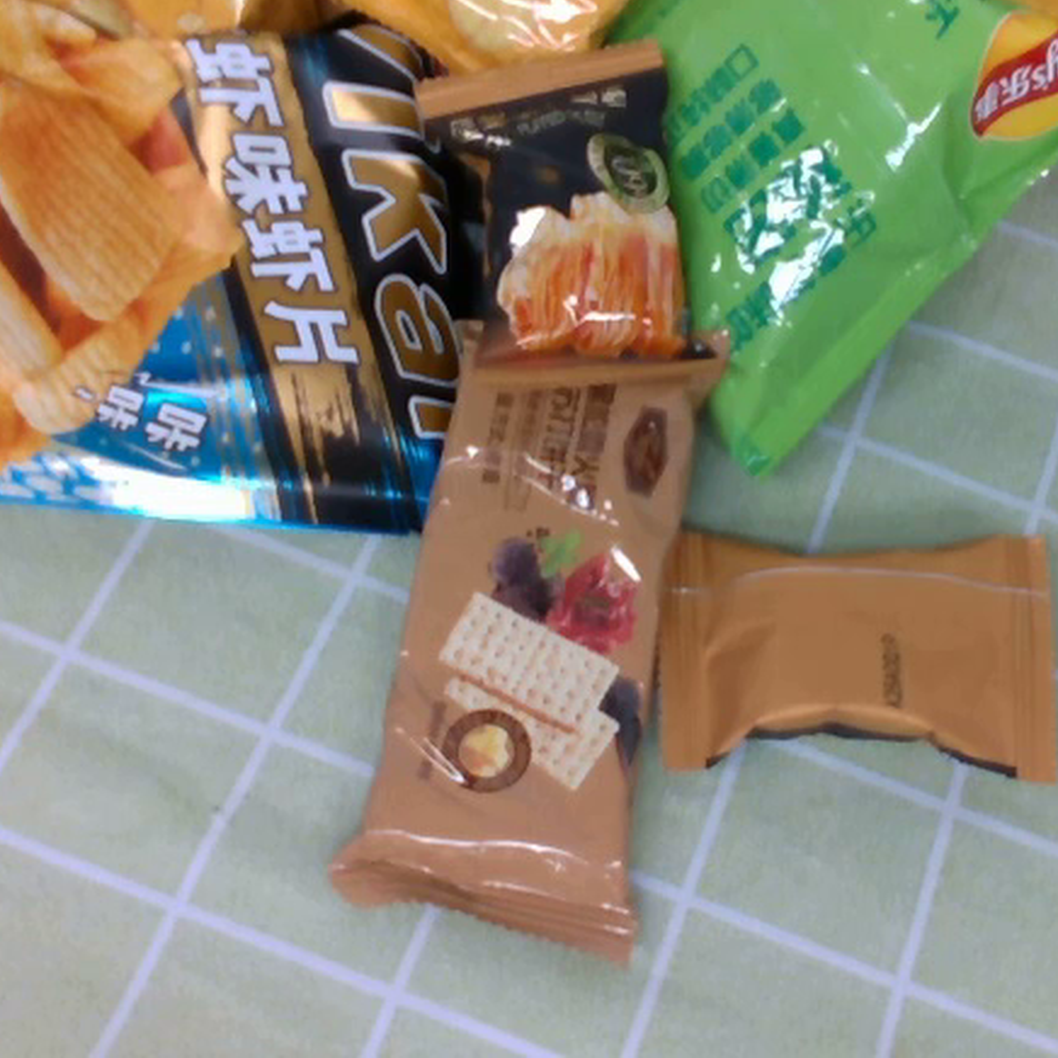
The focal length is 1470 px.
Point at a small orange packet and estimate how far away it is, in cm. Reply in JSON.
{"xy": [855, 651], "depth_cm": 30.4}
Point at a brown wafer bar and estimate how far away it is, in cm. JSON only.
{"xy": [532, 666], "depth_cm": 30.0}
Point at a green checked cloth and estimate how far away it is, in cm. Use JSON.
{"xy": [197, 862], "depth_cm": 29.4}
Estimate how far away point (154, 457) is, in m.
0.31
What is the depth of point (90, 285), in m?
0.31
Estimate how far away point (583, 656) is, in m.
0.30
